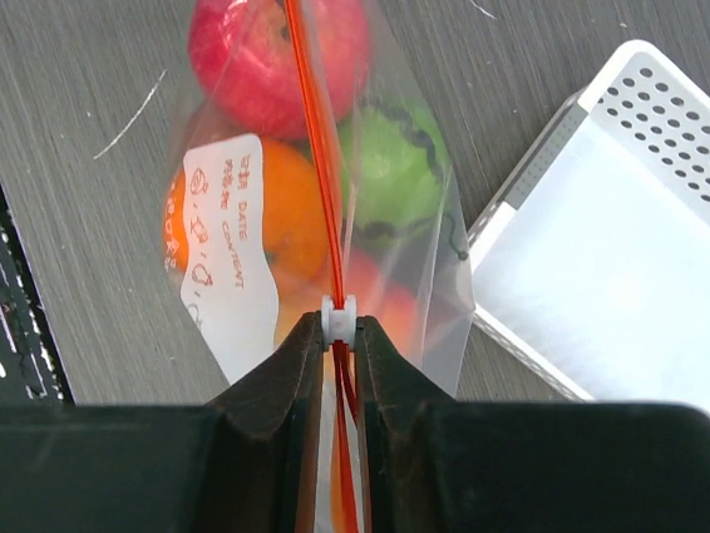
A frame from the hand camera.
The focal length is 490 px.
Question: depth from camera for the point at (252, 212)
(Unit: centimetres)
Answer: 17.1 centimetres

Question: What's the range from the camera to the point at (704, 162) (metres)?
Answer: 0.362 metres

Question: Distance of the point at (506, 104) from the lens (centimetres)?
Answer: 38.7 centimetres

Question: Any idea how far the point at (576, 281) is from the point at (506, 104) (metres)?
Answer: 0.150 metres

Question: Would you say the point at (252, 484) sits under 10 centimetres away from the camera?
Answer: yes

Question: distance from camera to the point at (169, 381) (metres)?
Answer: 0.341 metres

